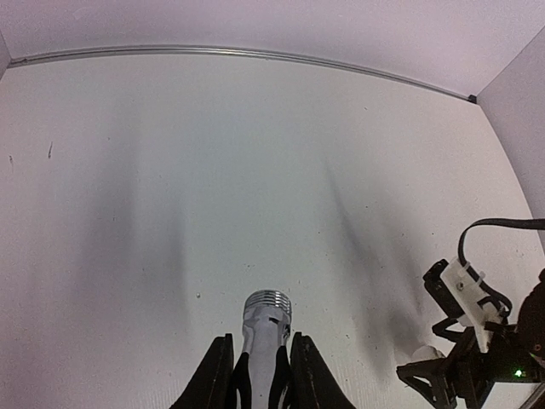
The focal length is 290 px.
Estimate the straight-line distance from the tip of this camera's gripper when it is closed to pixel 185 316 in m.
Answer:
0.200

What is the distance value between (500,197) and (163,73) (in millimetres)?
694

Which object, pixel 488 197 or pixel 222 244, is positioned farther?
pixel 488 197

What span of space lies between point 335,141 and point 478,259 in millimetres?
319

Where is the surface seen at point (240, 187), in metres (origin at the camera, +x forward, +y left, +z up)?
(0.342, 0.029, 0.014)

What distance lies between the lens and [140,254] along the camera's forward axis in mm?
280

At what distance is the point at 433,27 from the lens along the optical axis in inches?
18.26

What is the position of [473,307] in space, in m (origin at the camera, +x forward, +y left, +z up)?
(0.201, -0.187, -0.097)

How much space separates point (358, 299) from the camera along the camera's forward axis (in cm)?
31.6

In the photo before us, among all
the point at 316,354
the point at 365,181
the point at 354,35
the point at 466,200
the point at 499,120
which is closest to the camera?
the point at 316,354

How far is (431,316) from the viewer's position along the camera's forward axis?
32.7 cm

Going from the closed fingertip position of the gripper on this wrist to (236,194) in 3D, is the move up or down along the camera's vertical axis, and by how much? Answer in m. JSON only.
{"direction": "up", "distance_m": 0.057}

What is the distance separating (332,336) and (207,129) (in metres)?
0.295

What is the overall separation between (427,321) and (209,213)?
0.315 m

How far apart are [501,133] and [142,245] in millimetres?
861

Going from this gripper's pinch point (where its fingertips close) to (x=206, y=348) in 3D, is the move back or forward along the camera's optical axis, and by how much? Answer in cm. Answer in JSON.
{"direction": "forward", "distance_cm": 16.2}

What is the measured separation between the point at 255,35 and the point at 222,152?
26.2cm

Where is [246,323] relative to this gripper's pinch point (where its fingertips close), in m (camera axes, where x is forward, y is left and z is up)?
(0.006, 0.007, 0.006)

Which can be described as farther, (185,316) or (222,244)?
(222,244)

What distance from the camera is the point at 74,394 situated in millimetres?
198

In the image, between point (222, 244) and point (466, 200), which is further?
point (466, 200)

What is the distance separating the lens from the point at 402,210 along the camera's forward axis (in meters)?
0.390

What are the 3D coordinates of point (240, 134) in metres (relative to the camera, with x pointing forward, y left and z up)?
(0.377, 0.033, 0.086)

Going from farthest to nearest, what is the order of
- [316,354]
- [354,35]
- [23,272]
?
[354,35]
[23,272]
[316,354]

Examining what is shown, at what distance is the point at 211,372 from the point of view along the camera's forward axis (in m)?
0.067

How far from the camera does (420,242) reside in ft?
1.226

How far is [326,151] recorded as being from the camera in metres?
0.400
